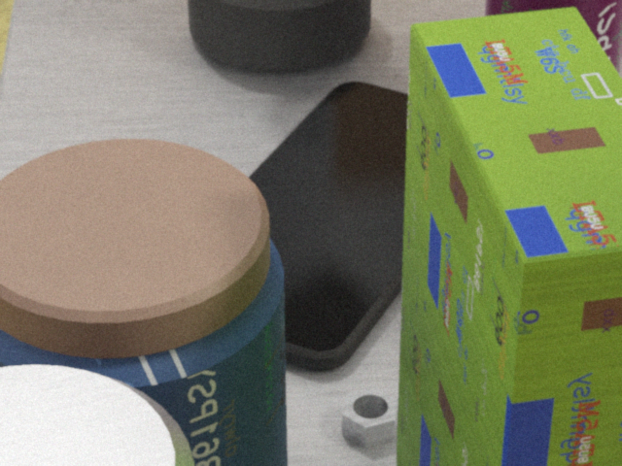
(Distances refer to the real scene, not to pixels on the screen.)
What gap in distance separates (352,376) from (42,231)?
0.469ft

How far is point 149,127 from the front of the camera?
25.41 inches

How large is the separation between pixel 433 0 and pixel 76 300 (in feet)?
1.184

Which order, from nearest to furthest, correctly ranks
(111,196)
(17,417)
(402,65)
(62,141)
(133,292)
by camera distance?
1. (17,417)
2. (133,292)
3. (111,196)
4. (62,141)
5. (402,65)

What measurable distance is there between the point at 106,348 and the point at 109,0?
1.151ft

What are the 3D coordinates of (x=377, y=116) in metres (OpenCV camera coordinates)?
(0.025, -0.044, 0.636)

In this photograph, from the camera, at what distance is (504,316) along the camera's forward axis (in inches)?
13.55

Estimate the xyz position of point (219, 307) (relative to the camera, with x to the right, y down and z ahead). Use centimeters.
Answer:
(-2.2, 1.8, 40.7)

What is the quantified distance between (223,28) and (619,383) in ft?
1.155

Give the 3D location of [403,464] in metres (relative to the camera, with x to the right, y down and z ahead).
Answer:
(0.026, 0.066, 0.474)

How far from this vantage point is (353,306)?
1.789 ft

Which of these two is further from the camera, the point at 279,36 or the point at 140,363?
the point at 279,36

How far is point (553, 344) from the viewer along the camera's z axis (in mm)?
339

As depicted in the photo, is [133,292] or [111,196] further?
[111,196]

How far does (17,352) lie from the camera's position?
411 mm

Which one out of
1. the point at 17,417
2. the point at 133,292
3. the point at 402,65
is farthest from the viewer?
the point at 402,65

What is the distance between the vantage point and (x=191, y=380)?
0.409m

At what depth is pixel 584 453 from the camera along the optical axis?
36.0cm

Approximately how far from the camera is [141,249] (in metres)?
0.415

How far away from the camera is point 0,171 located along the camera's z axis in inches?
24.51

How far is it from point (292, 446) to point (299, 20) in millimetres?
213

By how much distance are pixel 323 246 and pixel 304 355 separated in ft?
0.181
